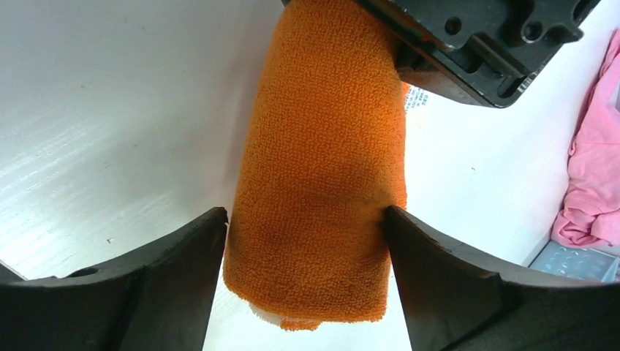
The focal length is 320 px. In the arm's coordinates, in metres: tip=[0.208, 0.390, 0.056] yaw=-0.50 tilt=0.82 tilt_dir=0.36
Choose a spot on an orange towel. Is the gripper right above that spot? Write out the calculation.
Orange towel: pixel (322, 161)
Going straight down, the gripper lands at: (305, 212)
Gap right in the picture ≈ -0.003 m
Gap up in the picture ≈ 0.029 m
Picture right, in the arm's axes = (cos(yaw), sin(yaw)) = (cos(-0.50), sin(-0.50)) = (0.878, -0.479)
Picture up, in the arm's axes = (-sin(yaw), cos(yaw)) = (0.479, 0.878)
Move = gap right × picture right + gap up × picture up = -0.003 × (0.878, -0.479) + 0.029 × (0.479, 0.878) = (0.011, 0.027) m
Goal = tip + move = (0.208, 0.390) + (0.011, 0.027) = (0.219, 0.417) m
Length of the move = √(0.011² + 0.027²) = 0.029 m
Lined up (within 0.02 m)? 0.029 ≥ 0.02, so no
